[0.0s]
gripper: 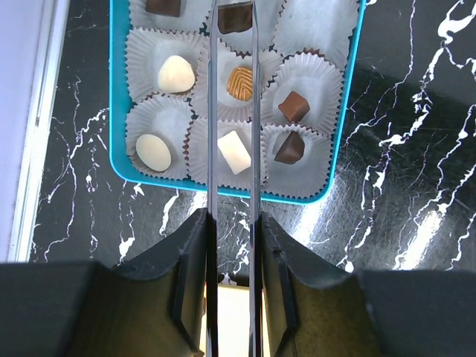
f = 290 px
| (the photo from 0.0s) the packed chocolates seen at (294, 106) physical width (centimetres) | 2.0 |
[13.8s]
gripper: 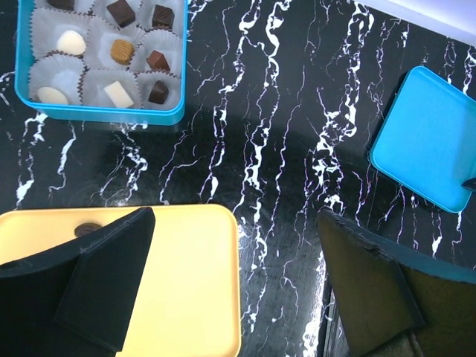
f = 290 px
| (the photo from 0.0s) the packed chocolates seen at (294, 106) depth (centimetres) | 23.5 |
